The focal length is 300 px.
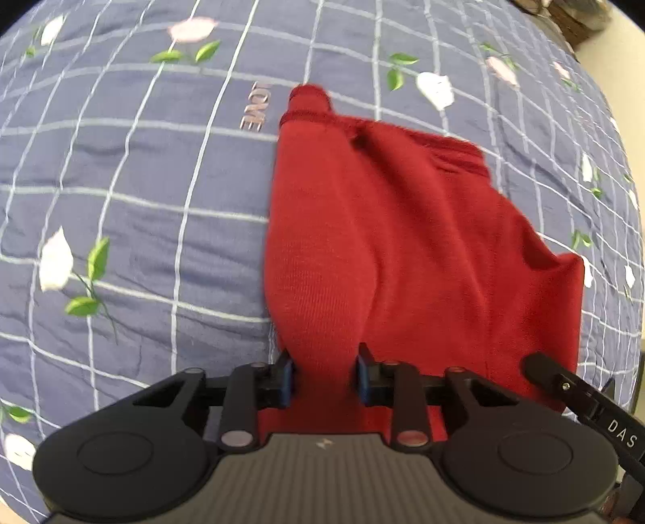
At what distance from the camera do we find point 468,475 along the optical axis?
45 mm

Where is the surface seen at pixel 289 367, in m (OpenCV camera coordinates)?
(-0.015, 0.035, 0.117)

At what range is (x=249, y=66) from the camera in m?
0.22

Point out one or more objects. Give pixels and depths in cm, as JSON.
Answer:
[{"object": "ribbed cuff", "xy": [308, 98], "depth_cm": 17.6}, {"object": "small red knit garment", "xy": [383, 225], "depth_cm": 17.8}]

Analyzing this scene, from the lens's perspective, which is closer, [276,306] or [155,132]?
[276,306]

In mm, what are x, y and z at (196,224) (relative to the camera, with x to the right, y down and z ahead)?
(-90, -38, 193)

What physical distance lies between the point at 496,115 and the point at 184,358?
396mm

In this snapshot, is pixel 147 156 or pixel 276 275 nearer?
pixel 276 275

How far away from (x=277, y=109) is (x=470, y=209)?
0.17 m

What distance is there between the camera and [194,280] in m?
0.19

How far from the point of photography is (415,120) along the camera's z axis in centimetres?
24.3

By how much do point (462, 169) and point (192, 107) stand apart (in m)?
0.22

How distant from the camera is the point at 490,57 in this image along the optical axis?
27.6cm

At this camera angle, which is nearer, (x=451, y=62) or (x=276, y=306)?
(x=276, y=306)

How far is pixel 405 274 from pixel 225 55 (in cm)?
25.4

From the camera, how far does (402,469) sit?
50mm

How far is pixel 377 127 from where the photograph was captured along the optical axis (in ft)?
0.60

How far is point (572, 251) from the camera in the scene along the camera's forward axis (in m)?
0.28
